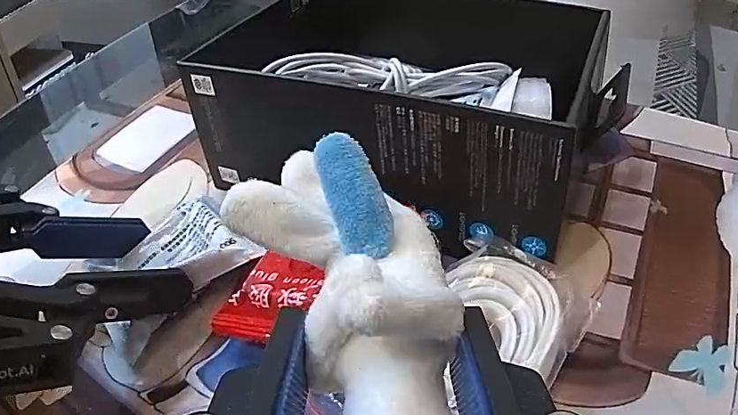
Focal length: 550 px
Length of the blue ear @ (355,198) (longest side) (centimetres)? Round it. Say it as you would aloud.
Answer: Three centimetres
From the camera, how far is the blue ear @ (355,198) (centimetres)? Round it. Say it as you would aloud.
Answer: Twelve centimetres
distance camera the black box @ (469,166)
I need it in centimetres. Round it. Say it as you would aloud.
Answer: Nineteen centimetres
